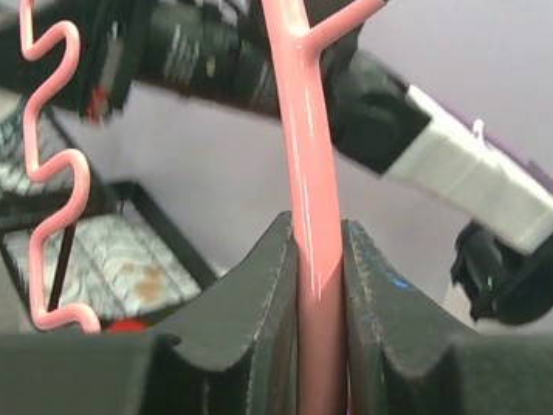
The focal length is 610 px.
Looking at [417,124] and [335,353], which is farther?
[417,124]

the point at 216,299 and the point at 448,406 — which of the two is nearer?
the point at 448,406

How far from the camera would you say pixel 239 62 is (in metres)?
0.36

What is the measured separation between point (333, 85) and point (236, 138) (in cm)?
59.3

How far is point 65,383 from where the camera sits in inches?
1.33

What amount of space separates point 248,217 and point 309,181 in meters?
0.90

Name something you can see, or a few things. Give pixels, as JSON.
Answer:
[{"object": "pink hanger", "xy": [305, 118]}]

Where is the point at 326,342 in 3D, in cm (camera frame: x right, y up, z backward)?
(0.9, -2.4, -11.1)

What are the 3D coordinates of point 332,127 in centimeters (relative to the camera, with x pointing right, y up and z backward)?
(3.6, 5.1, -38.6)

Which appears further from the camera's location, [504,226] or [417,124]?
[504,226]

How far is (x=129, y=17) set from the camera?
1.082 feet

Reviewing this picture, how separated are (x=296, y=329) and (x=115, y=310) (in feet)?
2.63

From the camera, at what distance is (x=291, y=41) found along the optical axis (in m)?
0.13

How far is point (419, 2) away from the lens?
75.9cm

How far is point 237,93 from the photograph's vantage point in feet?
1.22

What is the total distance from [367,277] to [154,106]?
92.8 centimetres

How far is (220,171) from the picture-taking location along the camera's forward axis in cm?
99.5

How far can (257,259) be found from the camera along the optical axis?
110mm
